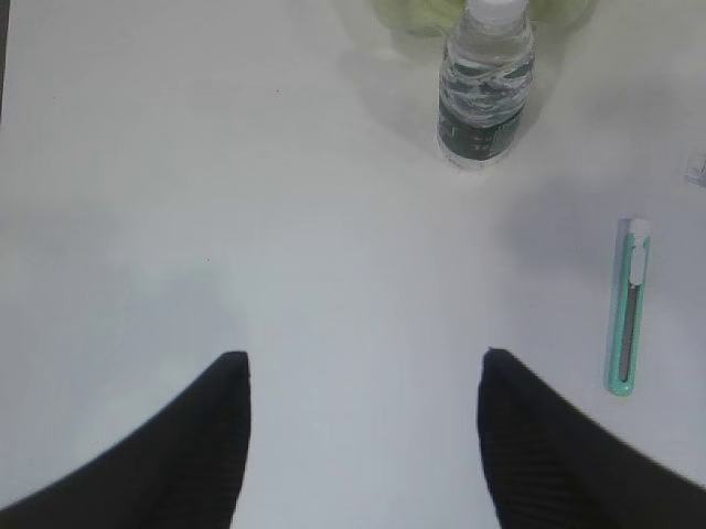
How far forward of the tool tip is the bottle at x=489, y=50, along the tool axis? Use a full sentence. Along the gripper's pointing direction, the bottle at x=489, y=50 lies ahead of the fingertips by 22.5 cm.
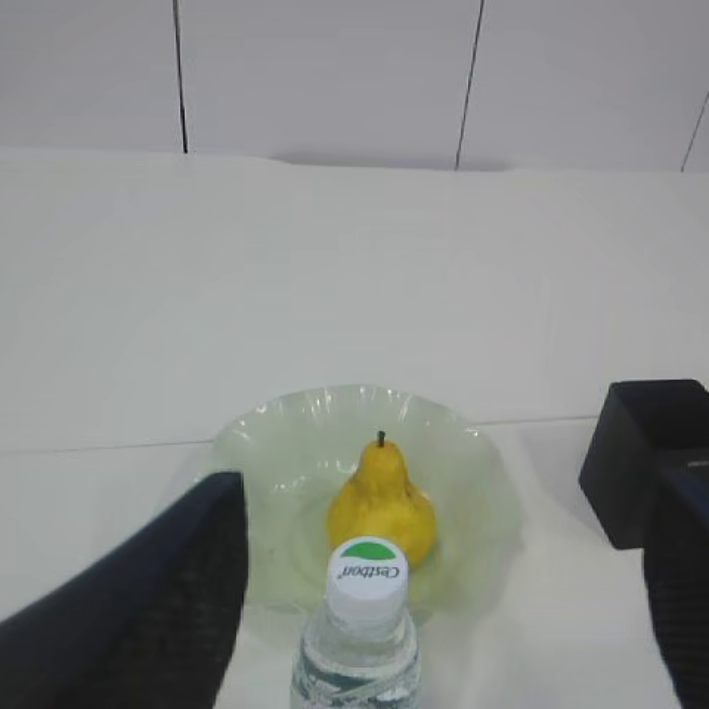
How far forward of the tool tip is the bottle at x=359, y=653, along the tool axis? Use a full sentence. Along the gripper's pointing direction, the bottle at x=359, y=653 lies ahead of the fingertips by 12.4 cm.
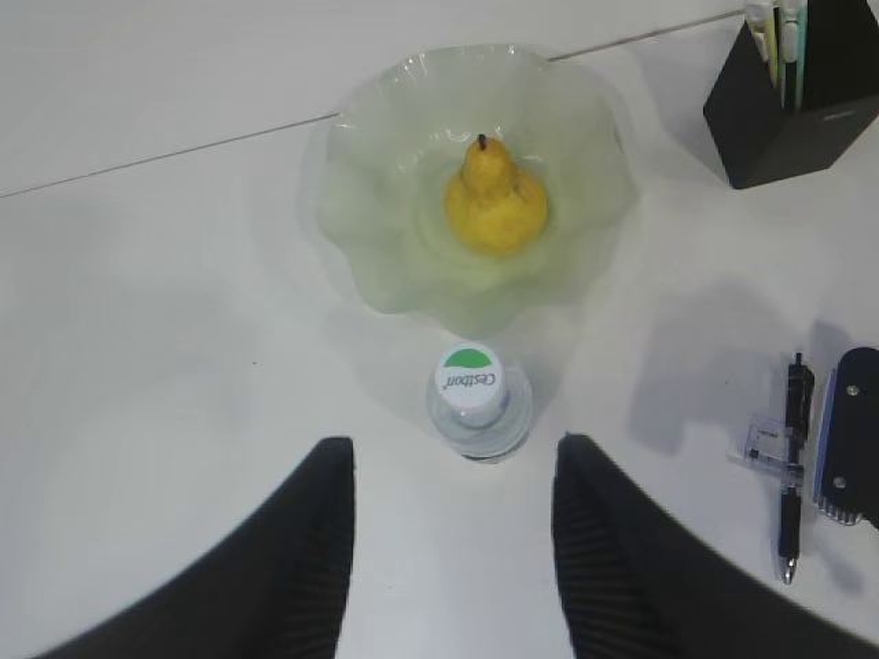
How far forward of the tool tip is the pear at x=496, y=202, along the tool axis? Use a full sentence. Along the gripper's pointing direction, the pear at x=496, y=202 lies ahead of the fingertips by 34.1 cm.
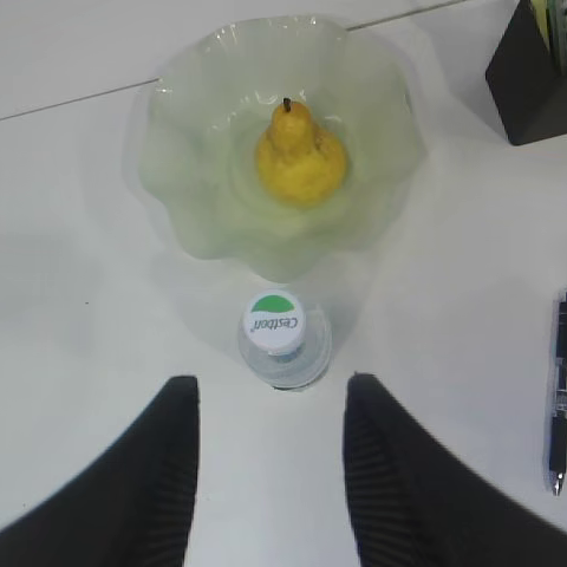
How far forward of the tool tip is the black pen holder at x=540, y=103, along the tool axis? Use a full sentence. Along the gripper's pointing direction, the black pen holder at x=540, y=103 lies ahead of the fingertips by 33.6 cm.
